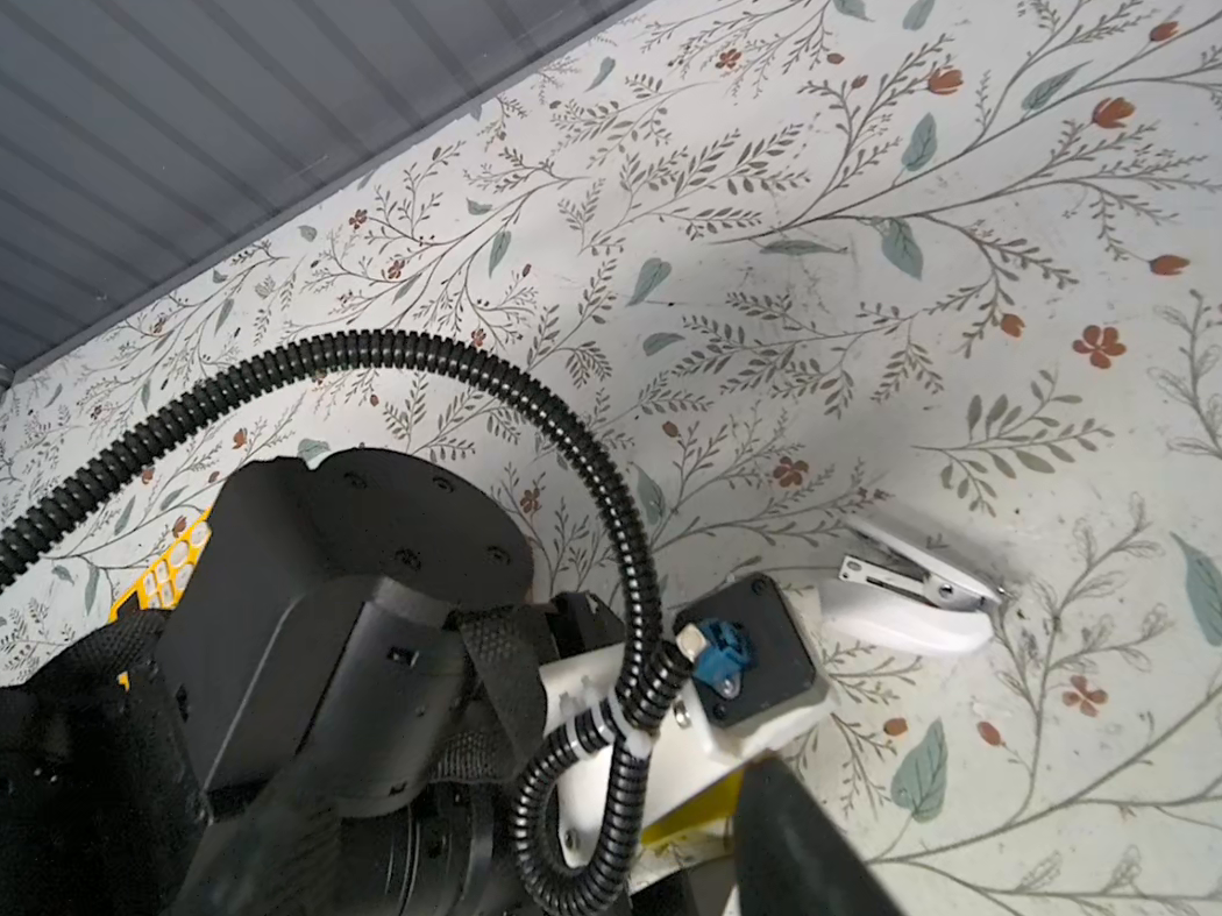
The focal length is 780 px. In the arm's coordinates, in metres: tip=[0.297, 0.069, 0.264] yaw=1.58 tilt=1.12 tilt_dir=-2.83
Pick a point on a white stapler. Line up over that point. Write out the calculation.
White stapler: pixel (909, 626)
Going straight down, the gripper lands at: (899, 849)
Gap right in the picture ≈ 0.024 m
Gap up in the picture ≈ 0.065 m
Picture right, in the arm's axes = (cos(yaw), sin(yaw)) = (cos(1.58), sin(1.58)) = (-0.009, 1.000)
Picture up, in the arm's axes = (-sin(yaw), cos(yaw)) = (-1.000, -0.009)
Move = gap right × picture right + gap up × picture up = 0.024 × (-0.009, 1.000) + 0.065 × (-1.000, -0.009) = (-0.065, 0.023) m
Target = tip + move = (0.297, 0.069) + (-0.065, 0.023) = (0.232, 0.092) m
Length of the move = √((-0.065)² + 0.023²) = 0.069 m
Already lined up (within 0.02 m)? 0.069 ≥ 0.02, so no
